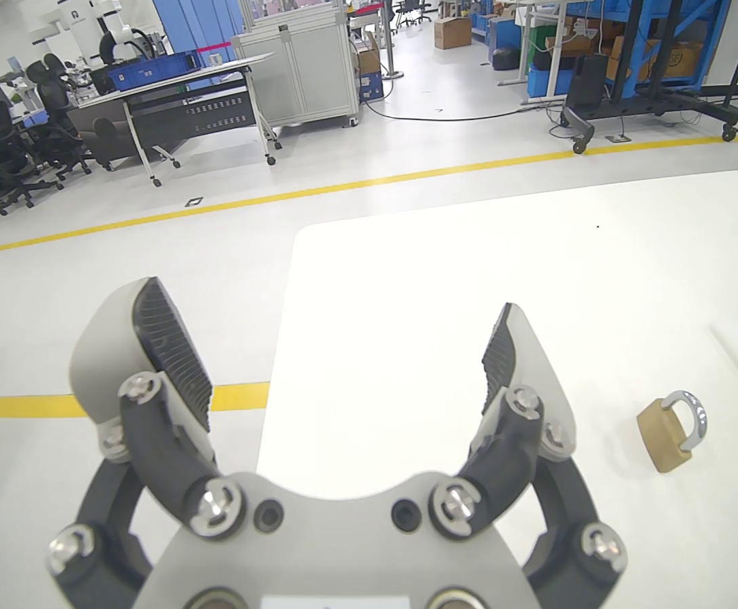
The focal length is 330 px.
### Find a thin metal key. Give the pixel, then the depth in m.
I can't see the thin metal key here.

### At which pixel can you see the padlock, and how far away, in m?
(671, 433), 0.23 m

